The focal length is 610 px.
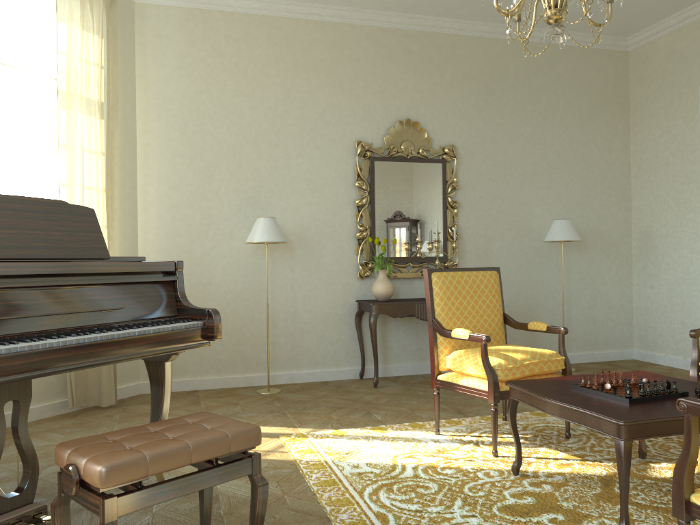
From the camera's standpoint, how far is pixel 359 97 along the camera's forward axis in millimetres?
5984

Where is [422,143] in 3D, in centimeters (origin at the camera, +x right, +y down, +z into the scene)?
(73, -120, 615)

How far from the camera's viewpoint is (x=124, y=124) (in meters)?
5.29

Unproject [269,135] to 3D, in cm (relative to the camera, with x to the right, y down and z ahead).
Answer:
(-76, -120, 573)

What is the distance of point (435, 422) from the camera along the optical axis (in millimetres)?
3941

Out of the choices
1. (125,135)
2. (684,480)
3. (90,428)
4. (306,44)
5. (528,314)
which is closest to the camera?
(684,480)

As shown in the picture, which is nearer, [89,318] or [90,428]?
[89,318]

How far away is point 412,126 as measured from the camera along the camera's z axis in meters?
6.12

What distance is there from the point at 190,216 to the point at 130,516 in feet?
10.6

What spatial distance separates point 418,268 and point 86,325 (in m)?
3.94

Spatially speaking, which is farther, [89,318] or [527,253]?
[527,253]

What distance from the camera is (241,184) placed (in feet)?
18.6

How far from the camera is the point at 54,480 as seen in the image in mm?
3213

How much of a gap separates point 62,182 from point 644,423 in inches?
163

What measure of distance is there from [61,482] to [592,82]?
21.6 feet

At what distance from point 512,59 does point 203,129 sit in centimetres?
334

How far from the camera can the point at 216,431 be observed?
2072mm

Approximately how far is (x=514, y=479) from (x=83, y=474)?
215cm

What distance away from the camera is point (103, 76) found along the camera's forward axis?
487 centimetres

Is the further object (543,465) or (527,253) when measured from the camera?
(527,253)

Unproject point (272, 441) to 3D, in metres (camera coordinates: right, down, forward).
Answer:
(-0.50, 1.14, 3.88)

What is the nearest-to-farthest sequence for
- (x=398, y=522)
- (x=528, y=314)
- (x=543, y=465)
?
1. (x=398, y=522)
2. (x=543, y=465)
3. (x=528, y=314)

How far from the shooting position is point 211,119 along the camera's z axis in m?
5.59
